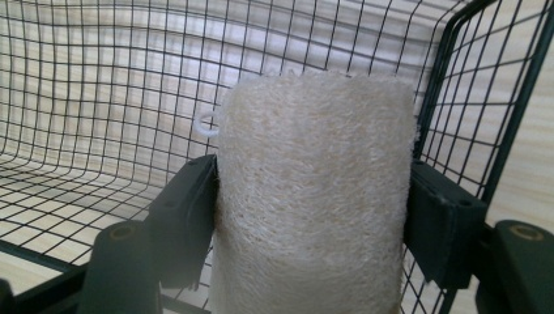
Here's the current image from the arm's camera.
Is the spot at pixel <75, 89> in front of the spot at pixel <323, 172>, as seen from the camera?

no

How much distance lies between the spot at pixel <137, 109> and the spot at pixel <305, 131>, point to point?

around 16.5 cm

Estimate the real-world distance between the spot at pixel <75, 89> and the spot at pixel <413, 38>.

around 22.5 cm

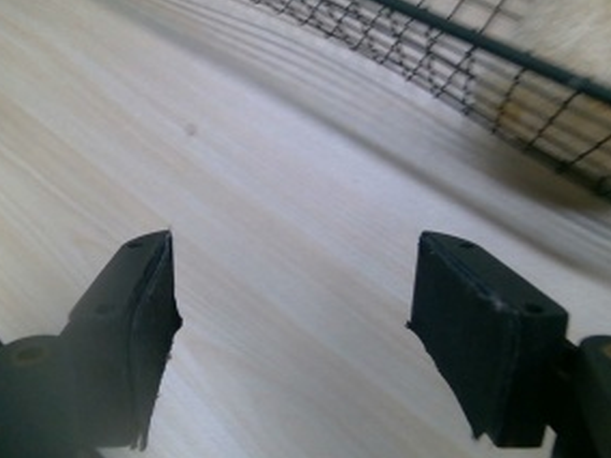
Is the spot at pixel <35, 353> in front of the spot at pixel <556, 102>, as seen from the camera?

yes

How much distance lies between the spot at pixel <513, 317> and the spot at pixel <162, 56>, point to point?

around 21.2 cm

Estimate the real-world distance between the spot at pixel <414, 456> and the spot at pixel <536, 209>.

around 10.1 cm

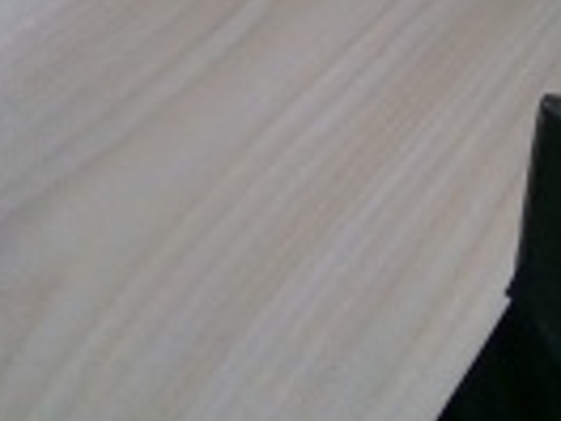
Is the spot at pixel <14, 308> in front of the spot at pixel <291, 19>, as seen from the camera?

yes

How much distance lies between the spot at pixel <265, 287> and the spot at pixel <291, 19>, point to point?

around 6.2 cm

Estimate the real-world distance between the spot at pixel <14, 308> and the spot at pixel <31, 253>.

around 1.0 cm

